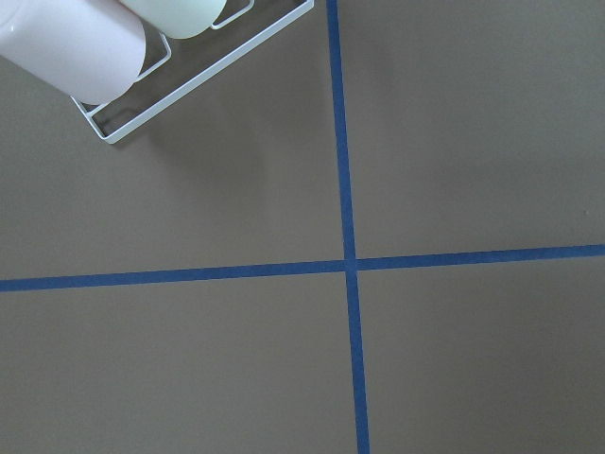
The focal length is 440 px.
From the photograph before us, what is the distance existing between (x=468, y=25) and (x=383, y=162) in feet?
0.486

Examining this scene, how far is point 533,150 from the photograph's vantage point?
0.380 m

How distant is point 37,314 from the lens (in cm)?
37.2

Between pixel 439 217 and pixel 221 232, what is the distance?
18.6 cm

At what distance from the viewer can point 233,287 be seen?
1.220ft

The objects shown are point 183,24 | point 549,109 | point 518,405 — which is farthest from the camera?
point 549,109

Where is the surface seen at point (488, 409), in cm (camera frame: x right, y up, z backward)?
(15.2, -14.7, -35.9)

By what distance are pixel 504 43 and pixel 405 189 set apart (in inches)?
6.32

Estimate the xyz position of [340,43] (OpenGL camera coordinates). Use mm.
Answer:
(34, 166, -392)

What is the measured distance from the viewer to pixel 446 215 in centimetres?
37.6

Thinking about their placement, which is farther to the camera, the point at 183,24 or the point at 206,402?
the point at 206,402

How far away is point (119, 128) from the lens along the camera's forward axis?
385mm

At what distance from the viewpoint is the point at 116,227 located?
378 millimetres

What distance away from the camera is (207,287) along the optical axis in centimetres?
37.2

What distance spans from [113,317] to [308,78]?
266mm

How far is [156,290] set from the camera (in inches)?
14.67

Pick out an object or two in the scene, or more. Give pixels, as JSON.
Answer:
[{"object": "wire rack", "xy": [203, 78]}]
